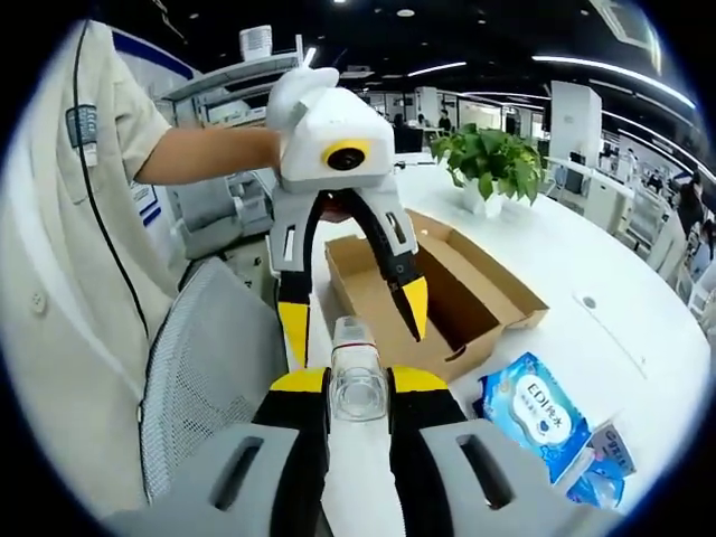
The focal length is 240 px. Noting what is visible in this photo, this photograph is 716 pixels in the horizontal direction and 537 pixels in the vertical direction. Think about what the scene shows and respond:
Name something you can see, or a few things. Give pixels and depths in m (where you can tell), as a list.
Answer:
- potted plant (492, 168): 0.547 m
- cardboard shoe box (443, 292): 0.350 m
- smaller blue packet (610, 453)

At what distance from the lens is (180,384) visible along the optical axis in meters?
0.177

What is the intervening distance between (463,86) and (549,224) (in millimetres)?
6059

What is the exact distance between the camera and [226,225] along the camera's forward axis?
1.676 meters

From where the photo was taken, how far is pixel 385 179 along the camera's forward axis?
170 mm

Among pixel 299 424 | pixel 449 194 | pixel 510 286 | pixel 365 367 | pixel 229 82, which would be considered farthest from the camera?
pixel 229 82

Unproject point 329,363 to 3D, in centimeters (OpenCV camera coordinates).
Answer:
(-4.4, 14.4, 32.2)

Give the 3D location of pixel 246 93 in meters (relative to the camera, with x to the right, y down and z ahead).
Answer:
(-1.719, -2.614, 2.587)

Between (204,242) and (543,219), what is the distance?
201.8 centimetres

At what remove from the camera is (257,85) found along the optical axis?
97.65 inches

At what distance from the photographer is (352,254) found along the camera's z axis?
1.504 feet

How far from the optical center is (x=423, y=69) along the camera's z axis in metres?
4.118

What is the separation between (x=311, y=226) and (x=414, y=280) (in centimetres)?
8.6

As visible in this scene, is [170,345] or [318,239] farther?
[318,239]

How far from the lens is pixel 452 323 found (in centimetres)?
33.5

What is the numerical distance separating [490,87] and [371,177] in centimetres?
659.8

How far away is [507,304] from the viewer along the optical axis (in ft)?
1.181

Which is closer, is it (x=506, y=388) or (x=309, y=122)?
(x=309, y=122)
